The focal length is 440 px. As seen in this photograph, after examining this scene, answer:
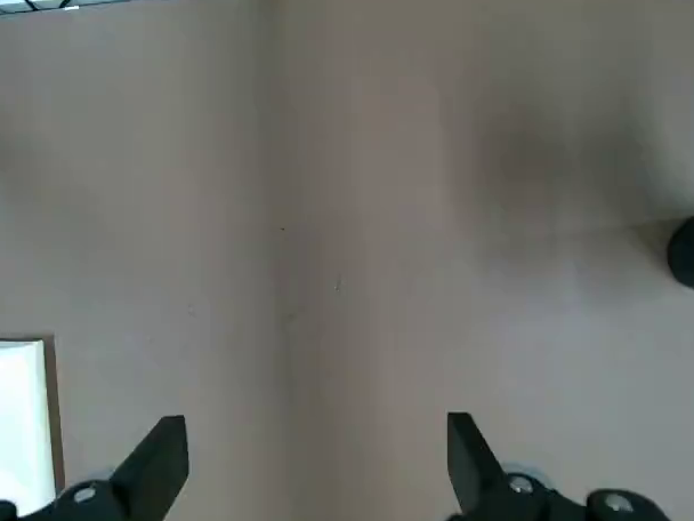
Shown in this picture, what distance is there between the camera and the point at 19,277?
566mm

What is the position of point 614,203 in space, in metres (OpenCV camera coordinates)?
(0.329, -0.070, 0.541)

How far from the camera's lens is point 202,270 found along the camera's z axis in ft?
1.835

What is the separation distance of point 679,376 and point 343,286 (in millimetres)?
438

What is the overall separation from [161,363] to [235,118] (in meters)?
0.327

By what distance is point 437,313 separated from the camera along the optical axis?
555 millimetres

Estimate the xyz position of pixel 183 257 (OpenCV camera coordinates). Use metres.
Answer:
(-0.208, -0.004, 0.559)

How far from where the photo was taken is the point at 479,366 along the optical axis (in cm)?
55.8

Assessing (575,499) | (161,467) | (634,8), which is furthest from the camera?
(575,499)

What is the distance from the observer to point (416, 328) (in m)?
0.557

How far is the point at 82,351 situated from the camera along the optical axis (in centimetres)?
57.0

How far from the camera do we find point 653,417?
21.91 inches

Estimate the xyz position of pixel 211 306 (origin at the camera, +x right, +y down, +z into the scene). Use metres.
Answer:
(-0.172, 0.059, 0.562)

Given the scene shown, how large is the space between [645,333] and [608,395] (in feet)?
0.299

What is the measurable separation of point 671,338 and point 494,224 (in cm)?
26.5

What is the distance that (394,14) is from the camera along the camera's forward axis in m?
0.533

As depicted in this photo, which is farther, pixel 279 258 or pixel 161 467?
pixel 279 258

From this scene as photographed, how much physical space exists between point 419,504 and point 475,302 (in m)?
0.274

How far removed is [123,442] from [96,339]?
14.1 cm

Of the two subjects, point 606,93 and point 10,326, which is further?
point 10,326

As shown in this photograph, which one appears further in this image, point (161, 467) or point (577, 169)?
point (577, 169)

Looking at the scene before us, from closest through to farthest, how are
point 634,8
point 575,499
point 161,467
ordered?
point 161,467 → point 634,8 → point 575,499

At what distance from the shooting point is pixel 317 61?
0.539 m
